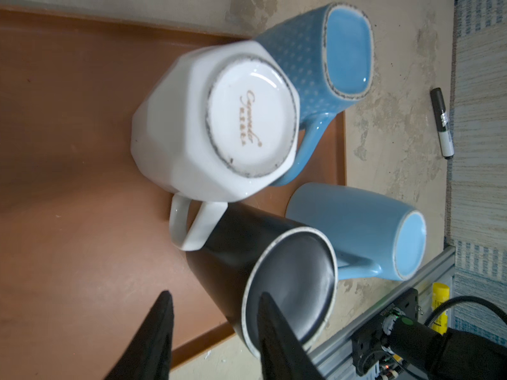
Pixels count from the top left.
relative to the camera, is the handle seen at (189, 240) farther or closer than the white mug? farther
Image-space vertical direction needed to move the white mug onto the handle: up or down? down
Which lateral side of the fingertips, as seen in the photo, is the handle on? left
